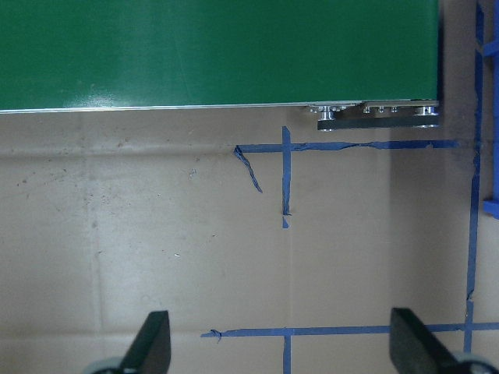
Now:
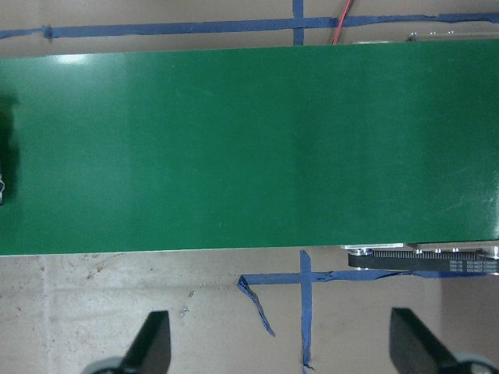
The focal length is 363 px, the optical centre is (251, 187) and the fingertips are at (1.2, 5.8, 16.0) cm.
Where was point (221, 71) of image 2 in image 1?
out of view
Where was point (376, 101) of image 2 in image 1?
out of view
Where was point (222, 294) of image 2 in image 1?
[222, 160]
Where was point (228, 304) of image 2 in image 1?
[226, 167]
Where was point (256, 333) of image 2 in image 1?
[248, 190]
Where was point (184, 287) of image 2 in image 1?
[193, 154]
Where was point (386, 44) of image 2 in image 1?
out of view
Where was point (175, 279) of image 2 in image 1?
[186, 148]
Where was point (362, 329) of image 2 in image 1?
[329, 188]
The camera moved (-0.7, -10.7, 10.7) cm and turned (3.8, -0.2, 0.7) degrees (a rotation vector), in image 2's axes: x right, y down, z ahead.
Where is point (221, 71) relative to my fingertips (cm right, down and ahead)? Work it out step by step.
Match in image 1: out of view, so can't triangulate
Depth by eye ≈ 27.2 cm
Right of the camera = (x - centre x) · depth / focal length = (221 - 251) · 27.2 / 363 = -2.2 cm
Down from the camera = (y - centre y) · depth / focal length = (71 - 187) · 27.2 / 363 = -8.7 cm
From the fingertips = (right, down, depth) - fingertips = (-2.2, -8.7, 27.2) - (1.2, 5.8, 16.0) = (-3.4, -14.5, 11.2) cm
Would closing now pinch that exact spot? no
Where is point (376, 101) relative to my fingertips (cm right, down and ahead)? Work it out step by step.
Match in image 1: out of view, so can't triangulate
Depth by eye ≈ 27.2 cm
Right of the camera = (x - centre x) · depth / focal length = (376 - 251) · 27.2 / 363 = 9.4 cm
Down from the camera = (y - centre y) · depth / focal length = (101 - 187) · 27.2 / 363 = -6.4 cm
From the fingertips = (right, down, depth) - fingertips = (9.4, -6.4, 27.2) - (1.2, 5.8, 16.0) = (8.2, -12.2, 11.2) cm
Would closing now pinch that exact spot? no
